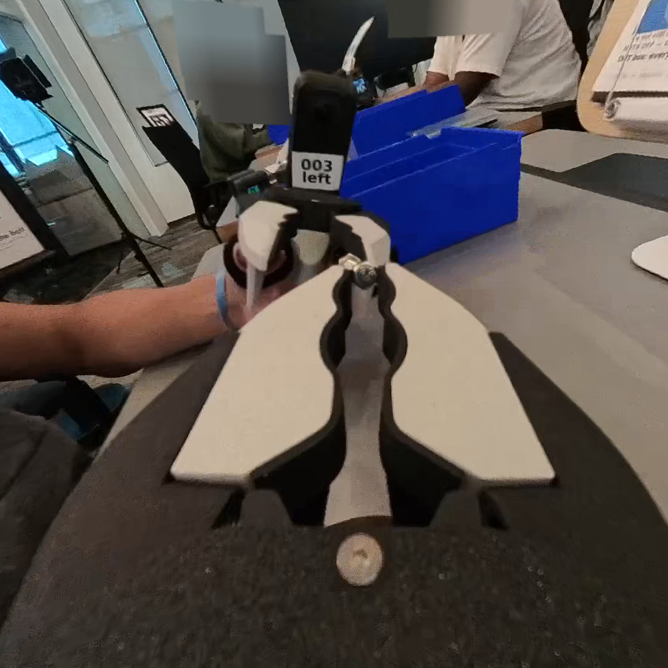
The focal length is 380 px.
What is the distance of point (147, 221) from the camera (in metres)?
4.912

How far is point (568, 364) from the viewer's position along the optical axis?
0.245 m

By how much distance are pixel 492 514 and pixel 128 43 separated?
5757mm

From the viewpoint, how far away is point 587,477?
6.2 cm

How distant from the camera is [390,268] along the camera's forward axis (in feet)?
0.389

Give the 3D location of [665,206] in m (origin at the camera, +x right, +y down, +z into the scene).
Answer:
(0.348, -0.134, 0.352)

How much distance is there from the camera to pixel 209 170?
221.8 centimetres

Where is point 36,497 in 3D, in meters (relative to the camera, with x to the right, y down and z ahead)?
(-0.217, 0.118, 0.314)

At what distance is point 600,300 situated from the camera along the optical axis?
281mm

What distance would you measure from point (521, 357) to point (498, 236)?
0.390 meters

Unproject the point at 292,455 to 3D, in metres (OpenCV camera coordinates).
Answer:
(-0.007, 0.021, 0.069)

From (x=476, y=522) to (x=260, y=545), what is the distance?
31 millimetres

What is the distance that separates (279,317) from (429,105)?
3.064ft

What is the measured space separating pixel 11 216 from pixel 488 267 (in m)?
0.718

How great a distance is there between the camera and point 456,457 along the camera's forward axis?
0.218 ft

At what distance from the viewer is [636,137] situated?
234 mm

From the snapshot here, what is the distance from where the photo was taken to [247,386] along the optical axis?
0.272ft

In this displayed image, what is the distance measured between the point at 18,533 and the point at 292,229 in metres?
0.286
